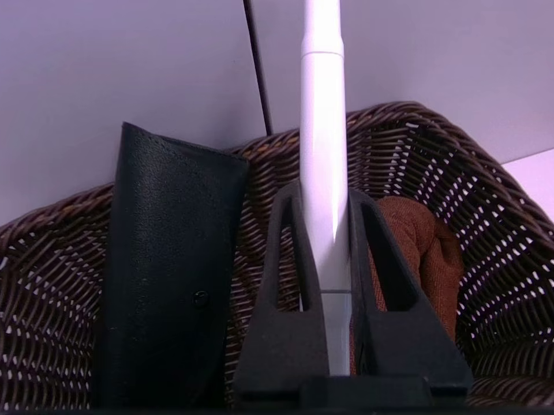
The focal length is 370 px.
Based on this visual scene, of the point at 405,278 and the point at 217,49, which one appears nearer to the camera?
the point at 405,278

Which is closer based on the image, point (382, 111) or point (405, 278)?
point (405, 278)

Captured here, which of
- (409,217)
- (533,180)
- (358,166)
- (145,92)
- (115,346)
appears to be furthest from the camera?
(533,180)

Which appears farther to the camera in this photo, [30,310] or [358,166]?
[358,166]

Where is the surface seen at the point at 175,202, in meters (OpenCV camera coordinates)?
(-0.051, -0.003, 0.189)

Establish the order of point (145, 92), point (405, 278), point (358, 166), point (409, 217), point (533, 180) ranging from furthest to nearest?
1. point (533, 180)
2. point (358, 166)
3. point (409, 217)
4. point (145, 92)
5. point (405, 278)

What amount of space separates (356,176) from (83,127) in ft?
0.584

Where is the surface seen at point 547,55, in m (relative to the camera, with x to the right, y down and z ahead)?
(0.194, -0.110, 0.256)

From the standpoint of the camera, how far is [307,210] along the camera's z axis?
0.505ft

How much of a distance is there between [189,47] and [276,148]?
3.07 inches

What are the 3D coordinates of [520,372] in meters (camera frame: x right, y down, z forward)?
(0.122, 0.083, 0.178)

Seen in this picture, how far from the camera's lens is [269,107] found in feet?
0.749

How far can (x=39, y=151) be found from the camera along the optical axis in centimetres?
20.7

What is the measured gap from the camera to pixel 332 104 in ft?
0.534

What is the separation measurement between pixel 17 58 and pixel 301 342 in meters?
0.175

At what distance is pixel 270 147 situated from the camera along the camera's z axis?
23.8 centimetres

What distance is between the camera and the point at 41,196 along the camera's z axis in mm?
229

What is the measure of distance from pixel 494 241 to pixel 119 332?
206mm

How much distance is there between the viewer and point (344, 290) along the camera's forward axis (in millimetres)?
144

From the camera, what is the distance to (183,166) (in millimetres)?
193

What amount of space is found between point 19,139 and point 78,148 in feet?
0.088

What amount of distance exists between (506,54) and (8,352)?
0.346 m

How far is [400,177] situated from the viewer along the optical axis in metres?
0.270
